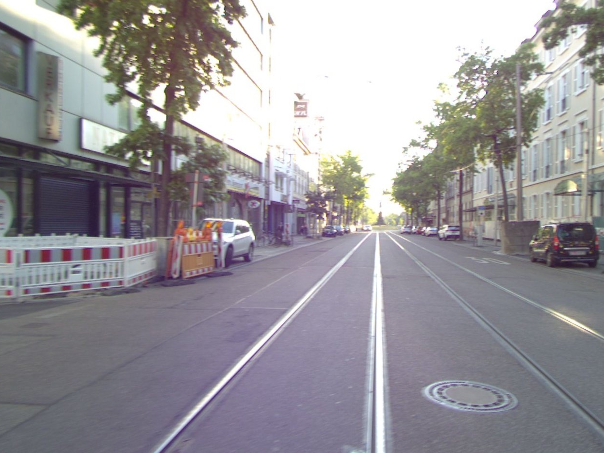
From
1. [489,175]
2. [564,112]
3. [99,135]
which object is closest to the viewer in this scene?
[99,135]

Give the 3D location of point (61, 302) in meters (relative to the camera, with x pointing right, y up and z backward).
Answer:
(-4.69, -1.43, -9.50)

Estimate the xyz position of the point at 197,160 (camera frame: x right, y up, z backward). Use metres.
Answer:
(-3.19, 1.93, -14.82)

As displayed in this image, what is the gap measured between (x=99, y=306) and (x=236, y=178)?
87.9 ft

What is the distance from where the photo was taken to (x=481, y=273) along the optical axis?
14808 millimetres

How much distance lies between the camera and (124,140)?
1433 cm

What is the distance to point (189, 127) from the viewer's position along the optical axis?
27.3m

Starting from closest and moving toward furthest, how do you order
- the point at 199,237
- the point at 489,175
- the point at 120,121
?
the point at 199,237 → the point at 120,121 → the point at 489,175

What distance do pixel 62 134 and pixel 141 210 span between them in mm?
6464

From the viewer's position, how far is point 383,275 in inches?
544

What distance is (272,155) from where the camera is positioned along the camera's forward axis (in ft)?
157

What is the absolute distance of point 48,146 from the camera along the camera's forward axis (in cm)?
1534

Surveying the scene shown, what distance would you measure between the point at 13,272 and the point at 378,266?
431 inches

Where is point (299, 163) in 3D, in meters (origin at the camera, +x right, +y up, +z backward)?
(-0.34, 8.02, -63.43)

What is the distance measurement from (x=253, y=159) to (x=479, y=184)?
32837mm

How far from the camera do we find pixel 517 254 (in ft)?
84.3

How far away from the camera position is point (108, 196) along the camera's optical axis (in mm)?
20765

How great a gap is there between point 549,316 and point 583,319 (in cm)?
49

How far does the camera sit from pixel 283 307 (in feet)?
27.9

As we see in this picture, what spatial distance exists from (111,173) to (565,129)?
29929mm

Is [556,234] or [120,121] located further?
[120,121]

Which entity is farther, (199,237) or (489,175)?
(489,175)

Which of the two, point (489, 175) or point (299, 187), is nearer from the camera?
point (489, 175)
